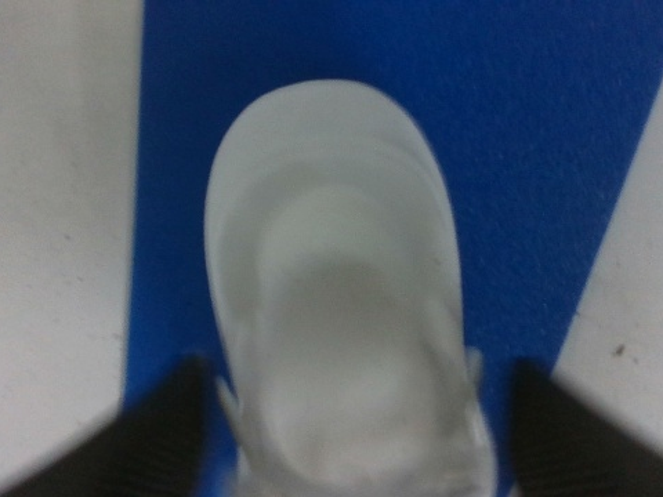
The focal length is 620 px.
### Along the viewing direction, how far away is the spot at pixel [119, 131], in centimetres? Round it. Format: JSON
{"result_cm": 14}

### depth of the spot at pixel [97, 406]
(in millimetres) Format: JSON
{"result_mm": 162}

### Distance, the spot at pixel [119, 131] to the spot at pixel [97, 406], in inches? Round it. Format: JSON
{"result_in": 3}

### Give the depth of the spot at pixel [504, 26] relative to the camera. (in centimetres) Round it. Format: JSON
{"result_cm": 13}

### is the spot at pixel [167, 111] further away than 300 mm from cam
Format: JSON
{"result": false}

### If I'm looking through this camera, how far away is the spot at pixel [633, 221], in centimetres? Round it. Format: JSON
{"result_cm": 14}

